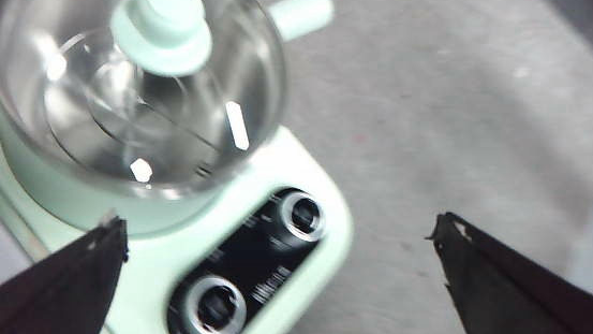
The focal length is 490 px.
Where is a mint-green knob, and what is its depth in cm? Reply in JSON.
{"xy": [161, 31], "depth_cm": 23.2}
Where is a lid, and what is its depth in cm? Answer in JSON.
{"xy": [137, 59], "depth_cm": 23.6}
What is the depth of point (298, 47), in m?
0.502
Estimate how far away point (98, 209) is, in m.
0.253
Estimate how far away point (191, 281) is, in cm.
29.7
